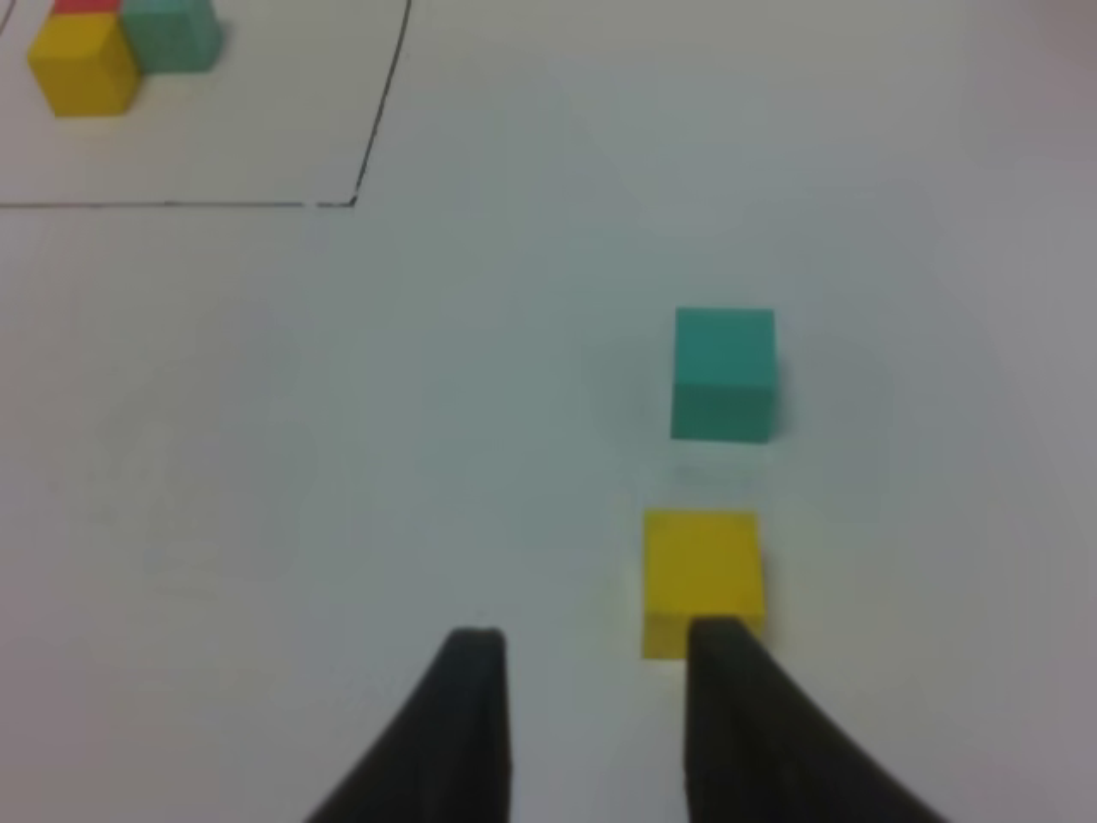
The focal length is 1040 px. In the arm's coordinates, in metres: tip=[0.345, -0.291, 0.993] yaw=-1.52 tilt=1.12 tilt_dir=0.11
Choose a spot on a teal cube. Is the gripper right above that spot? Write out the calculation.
Teal cube: at (724, 371)
Going straight down, the gripper lands: below the image
Gap right in the image ≈ 0.051 m
Gap up in the image ≈ 0.224 m
Image right, in the arm's axes = (cos(yaw), sin(yaw)) = (cos(-1.52), sin(-1.52)) = (0.051, -0.999)
Image up, in the arm's axes = (-sin(yaw), cos(yaw)) = (0.999, 0.051)
Move = gap right × image right + gap up × image up = 0.051 × (0.051, -0.999) + 0.224 × (0.999, 0.051) = (0.226, -0.040) m
New position = tip + move = (0.345, -0.291) + (0.226, -0.040) = (0.571, -0.331) m
Length of the move = √(0.226² + (-0.040)²) = 0.230 m
Lined up (within 0.02 m)? 0.230 ≥ 0.02, so no
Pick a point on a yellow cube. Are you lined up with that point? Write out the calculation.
Yellow cube: at (703, 575)
Going straight down, the gripper lands: below the image
Gap right in the image ≈ 0.034 m
Gap up in the image ≈ 0.137 m
Image right, in the arm's axes = (cos(yaw), sin(yaw)) = (cos(-1.52), sin(-1.52)) = (0.051, -0.999)
Image up, in the arm's axes = (-sin(yaw), cos(yaw)) = (0.999, 0.051)
Move = gap right × image right + gap up × image up = 0.034 × (0.051, -0.999) + 0.137 × (0.999, 0.051) = (0.139, -0.027) m
New position = tip + move = (0.345, -0.291) + (0.139, -0.027) = (0.484, -0.318) m
Length of the move = √(0.139² + (-0.027)²) = 0.142 m
Lined up (within 0.02 m)? 0.142 ≥ 0.02, so no
